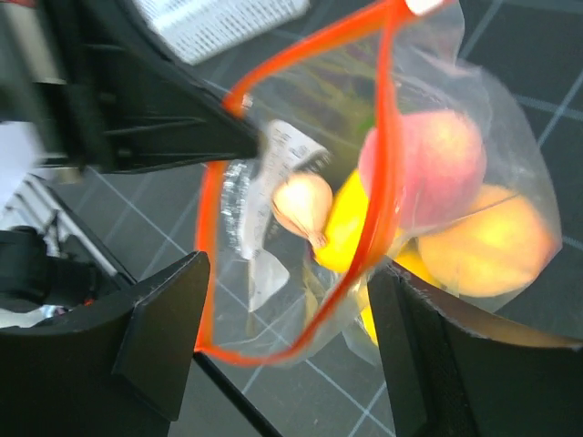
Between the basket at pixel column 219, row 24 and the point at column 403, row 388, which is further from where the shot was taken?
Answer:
That would be the basket at pixel column 219, row 24.
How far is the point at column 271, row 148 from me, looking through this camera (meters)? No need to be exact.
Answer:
It's 0.22 meters away.
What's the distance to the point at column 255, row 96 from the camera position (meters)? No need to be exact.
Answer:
Approximately 0.20 meters.
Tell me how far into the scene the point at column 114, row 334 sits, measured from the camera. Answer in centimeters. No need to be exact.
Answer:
7 centimeters, roughly.
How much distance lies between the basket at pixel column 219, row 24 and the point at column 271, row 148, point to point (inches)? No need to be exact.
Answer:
Straight line: 14 inches.
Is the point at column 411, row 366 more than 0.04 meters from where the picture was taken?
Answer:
yep
